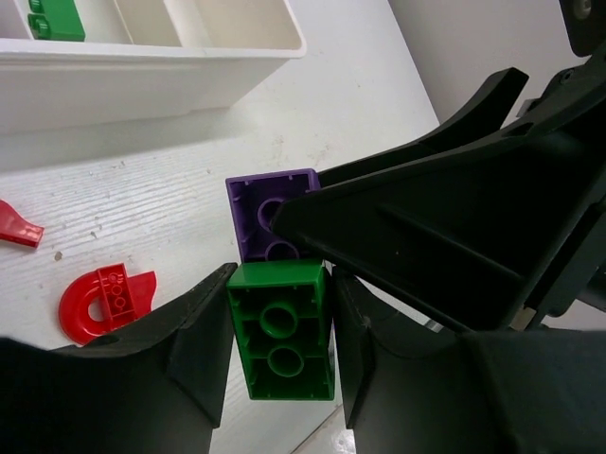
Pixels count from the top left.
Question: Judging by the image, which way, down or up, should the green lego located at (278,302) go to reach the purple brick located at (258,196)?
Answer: up

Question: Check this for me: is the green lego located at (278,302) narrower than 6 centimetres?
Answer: yes

